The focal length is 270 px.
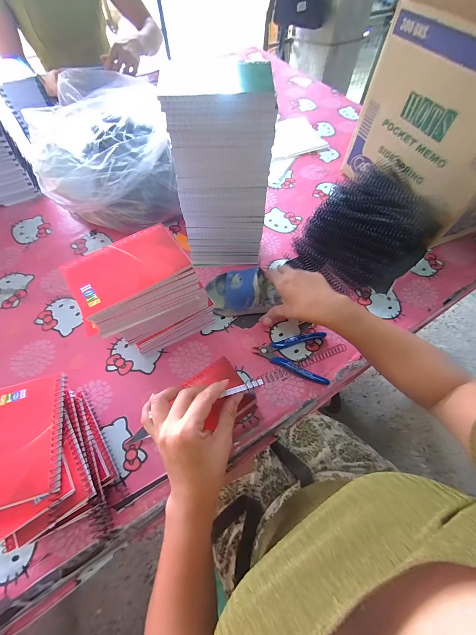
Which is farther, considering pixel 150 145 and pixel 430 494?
pixel 150 145

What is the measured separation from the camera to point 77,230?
591 millimetres

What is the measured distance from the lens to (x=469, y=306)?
1.503 m

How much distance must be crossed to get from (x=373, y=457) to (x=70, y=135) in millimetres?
810

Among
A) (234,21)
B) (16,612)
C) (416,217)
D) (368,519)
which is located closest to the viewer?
(368,519)

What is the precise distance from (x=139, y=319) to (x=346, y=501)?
0.969 ft

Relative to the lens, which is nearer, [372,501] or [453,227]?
[372,501]

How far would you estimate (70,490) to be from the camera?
11.38 inches

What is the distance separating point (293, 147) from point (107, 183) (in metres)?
0.549

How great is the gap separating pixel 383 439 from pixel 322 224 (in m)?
1.059

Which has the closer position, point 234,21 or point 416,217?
point 416,217

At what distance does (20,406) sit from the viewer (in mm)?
324

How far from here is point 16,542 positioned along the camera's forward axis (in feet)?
0.902

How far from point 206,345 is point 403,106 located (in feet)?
1.851

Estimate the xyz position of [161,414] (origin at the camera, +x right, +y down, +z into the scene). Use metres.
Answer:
(-0.081, 0.103, 0.286)

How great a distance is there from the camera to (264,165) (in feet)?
1.223

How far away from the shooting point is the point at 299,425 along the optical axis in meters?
0.563

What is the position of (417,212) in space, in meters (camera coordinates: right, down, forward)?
(0.312, -0.183, 0.471)

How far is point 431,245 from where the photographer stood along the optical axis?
0.554m

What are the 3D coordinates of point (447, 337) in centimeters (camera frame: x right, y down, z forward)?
(108.3, 10.2, 140.4)

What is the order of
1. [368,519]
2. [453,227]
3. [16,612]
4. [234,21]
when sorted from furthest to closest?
1. [234,21]
2. [453,227]
3. [16,612]
4. [368,519]

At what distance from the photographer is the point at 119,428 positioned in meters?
0.389

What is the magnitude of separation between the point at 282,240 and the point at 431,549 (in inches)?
20.31
